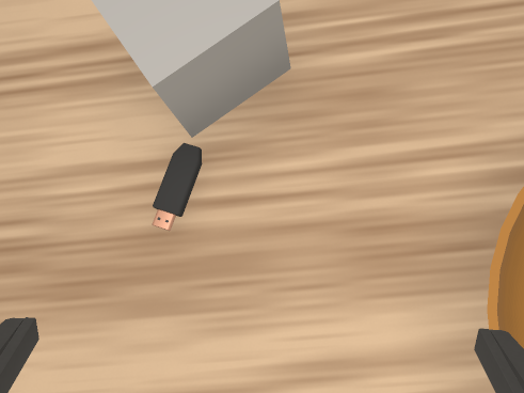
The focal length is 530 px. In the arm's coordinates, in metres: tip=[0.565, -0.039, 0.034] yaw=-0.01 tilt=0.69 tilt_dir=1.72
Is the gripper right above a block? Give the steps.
Block: at (193, 18)
Spot straight below the gripper: (291, 326)
Gap right in the image ≈ -0.032 m
Gap up in the image ≈ 0.104 m
Image right, in the arm's axes = (cos(yaw), sin(yaw)) = (cos(-0.01), sin(-0.01)) = (1.000, -0.010)
Image up, in the arm's axes = (-sin(yaw), cos(yaw)) = (0.010, 1.000)
Move = gap right * image right + gap up * image up = -0.032 * (1.000, -0.010) + 0.104 * (0.010, 1.000) = (-0.031, 0.104) m
New position = tip + move = (0.565, -0.039) + (-0.031, 0.104) = (0.534, 0.065) m
Length of the move = sqrt((-0.031)^2 + 0.104^2) = 0.109 m
Lined up (within 0.02 m)? 0.109 >= 0.02, so no
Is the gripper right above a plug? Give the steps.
Plug: at (177, 185)
Spot straight below the gripper: (291, 326)
Gap right in the image ≈ -0.048 m
Gap up in the image ≈ 0.056 m
Image right, in the arm's axes = (cos(yaw), sin(yaw)) = (cos(-0.01), sin(-0.01)) = (1.000, -0.010)
Image up, in the arm's axes = (-sin(yaw), cos(yaw)) = (0.010, 1.000)
Move = gap right * image right + gap up * image up = -0.048 * (1.000, -0.010) + 0.056 * (0.010, 1.000) = (-0.047, 0.056) m
New position = tip + move = (0.565, -0.039) + (-0.047, 0.056) = (0.518, 0.017) m
Length of the move = sqrt((-0.047)^2 + 0.056^2) = 0.073 m
Lined up (within 0.02 m)? 0.073 >= 0.02, so no
